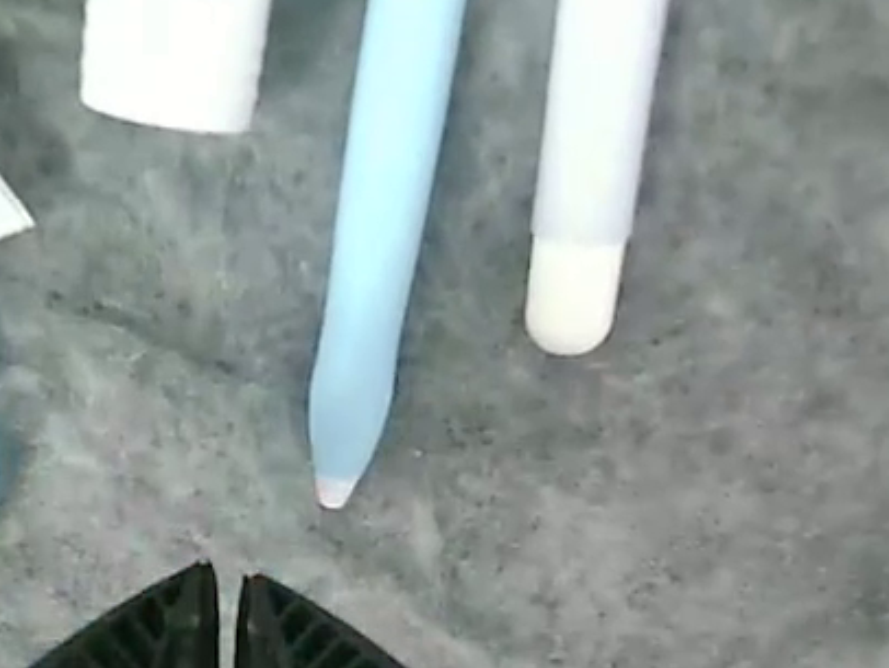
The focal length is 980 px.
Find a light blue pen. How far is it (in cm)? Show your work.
Position in the image: (390, 202)
Endpoints: (337, 202), (426, 217)
Span in pixels = sqrt((426 - 337)**2 + (217 - 202)**2) = 90 px
True span ~ 1.1 cm
Depth = focal length * true span / span in pixels = 980 * 1.1 / 90 = 12.0 cm
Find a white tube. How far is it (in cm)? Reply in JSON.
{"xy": [174, 20], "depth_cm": 10.5}
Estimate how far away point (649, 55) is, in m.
0.114
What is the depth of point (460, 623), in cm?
15.6
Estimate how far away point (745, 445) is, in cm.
14.4
